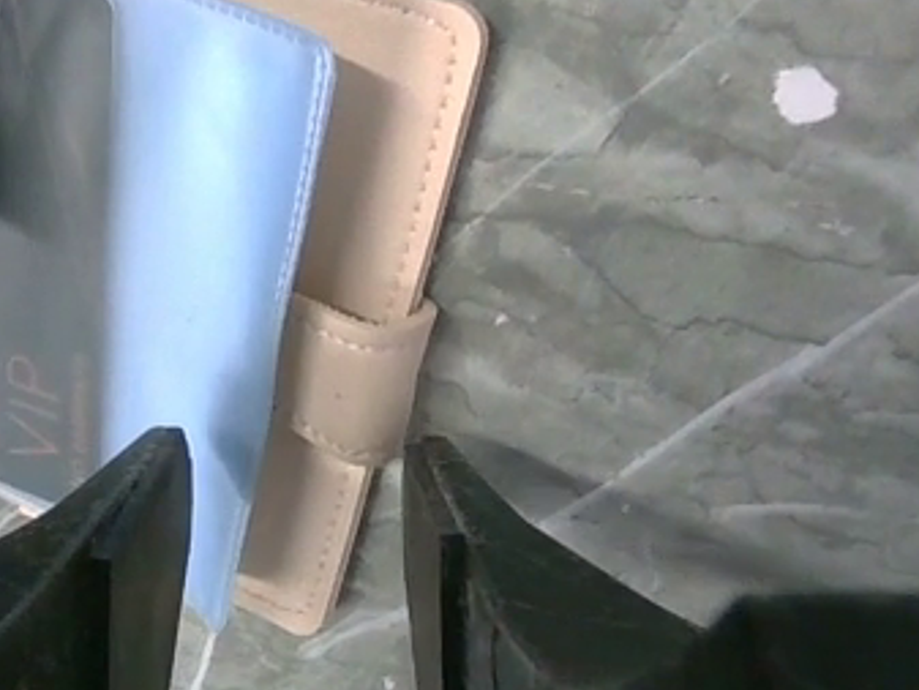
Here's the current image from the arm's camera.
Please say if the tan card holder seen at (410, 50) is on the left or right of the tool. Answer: Going by the photo, right.
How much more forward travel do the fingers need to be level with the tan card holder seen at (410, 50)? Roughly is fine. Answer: Approx. 3 cm.
